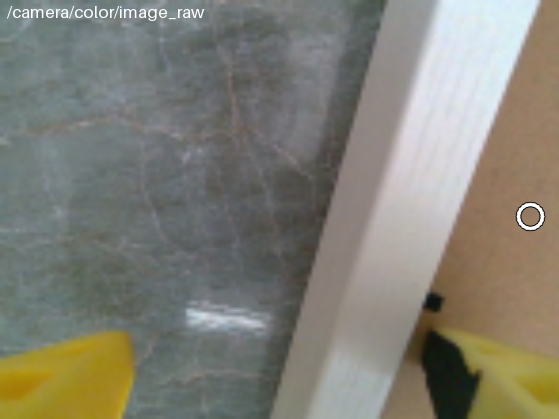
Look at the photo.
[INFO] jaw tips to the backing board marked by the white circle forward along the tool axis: 1.1 inches.
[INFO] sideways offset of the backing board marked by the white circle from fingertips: Right by 2.8 inches.
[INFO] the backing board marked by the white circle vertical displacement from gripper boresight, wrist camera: Up by 0.9 inches.
